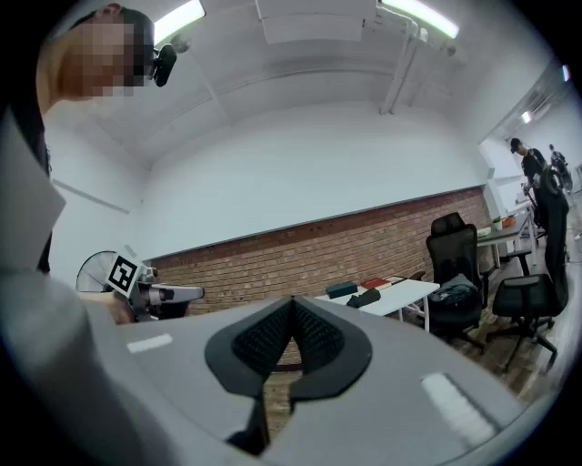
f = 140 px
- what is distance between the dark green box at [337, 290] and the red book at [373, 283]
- Around 0.310 meters, point to point.
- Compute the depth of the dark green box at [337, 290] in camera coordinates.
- Roughly 1.035 meters.
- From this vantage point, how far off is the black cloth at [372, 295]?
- 0.748 meters or so.
